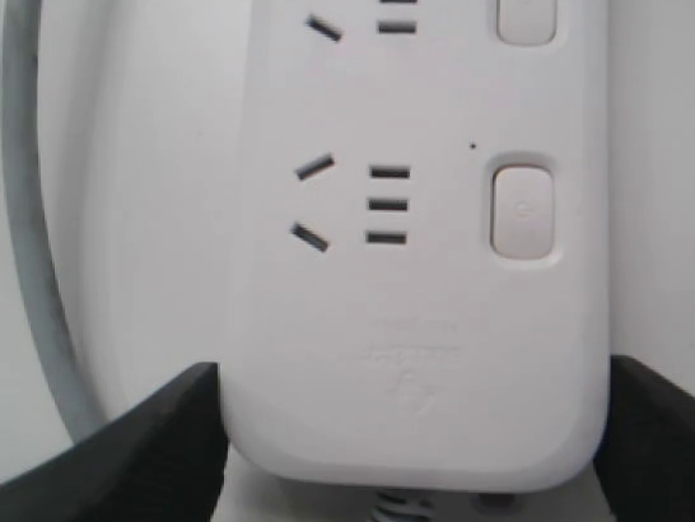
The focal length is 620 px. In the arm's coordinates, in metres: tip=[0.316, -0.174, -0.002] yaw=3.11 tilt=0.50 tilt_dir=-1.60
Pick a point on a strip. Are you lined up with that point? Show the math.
Strip: pixel (407, 306)
Going straight down, the gripper lands at: (413, 430)
Offset right in the picture ≈ -0.001 m
Offset up in the picture ≈ 0.023 m
Picture right, in the arm's axes = (cos(yaw), sin(yaw)) = (cos(3.11), sin(3.11)) = (-1.000, 0.032)
Picture up, in the arm's axes = (-sin(yaw), cos(yaw)) = (-0.032, -1.000)
Move = offset right × picture right + offset up × picture up = -0.001 × (-1.000, 0.032) + 0.023 × (-0.032, -1.000) = (0.000, -0.023) m
Goal = tip + move = (0.316, -0.174) + (0.000, -0.023) = (0.316, -0.197) m
Distance to move = √(0.000² + (-0.023)²) = 0.023 m
Lined up (within 0.02 m)? 0.023 ≥ 0.02, so no
